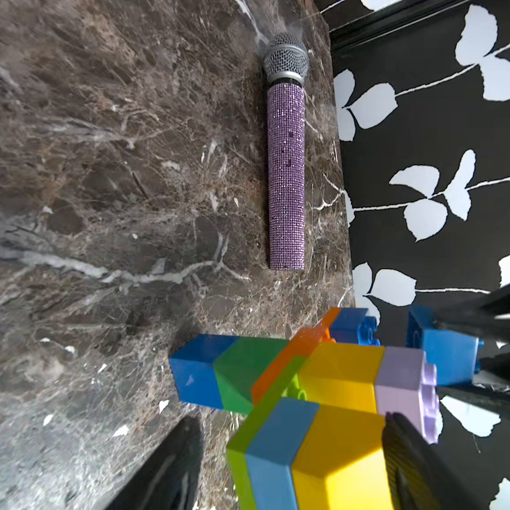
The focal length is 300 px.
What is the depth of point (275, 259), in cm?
31.0
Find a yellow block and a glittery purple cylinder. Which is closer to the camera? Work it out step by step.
Yellow block: at (338, 373), depth: about 14.7 cm
Glittery purple cylinder: at (285, 96), depth: about 30.9 cm
Compare the depths: 14.7 < 30.9
Closer to the camera: yellow block
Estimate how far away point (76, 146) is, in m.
0.157
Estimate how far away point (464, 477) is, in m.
0.627
